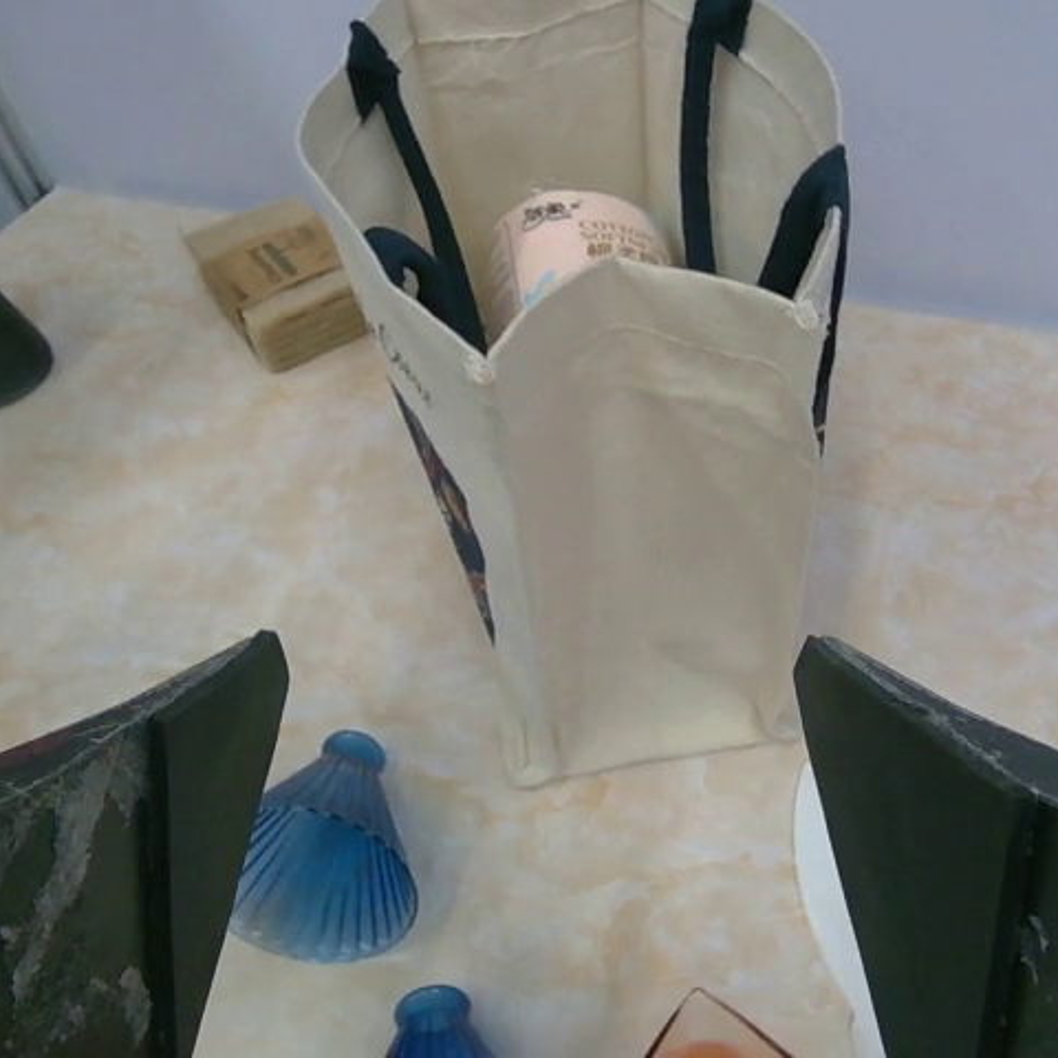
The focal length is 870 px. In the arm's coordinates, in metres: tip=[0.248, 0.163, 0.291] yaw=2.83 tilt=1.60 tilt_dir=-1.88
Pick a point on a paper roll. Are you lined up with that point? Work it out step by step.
Paper roll: at (574, 243)
Where the gripper would land, going straight down: (584, 1030)
Offset right in the image ≈ 0.005 m
Offset up in the image ≈ 0.329 m
Image right, in the arm's axes = (cos(yaw), sin(yaw)) = (cos(2.83), sin(2.83)) = (-0.952, 0.307)
Image up, in the arm's axes = (-sin(yaw), cos(yaw)) = (-0.307, -0.952)
Move = offset right × image right + offset up × image up = 0.005 × (-0.952, 0.307) + 0.329 × (-0.307, -0.952) = (-0.106, -0.312) m
Goal = tip + move = (0.248, 0.163) + (-0.106, -0.312) = (0.142, -0.149) m
Distance to move = √((-0.106)² + (-0.312)²) = 0.330 m
Lined up (within 0.02 m)? 0.330 ≥ 0.02, so no
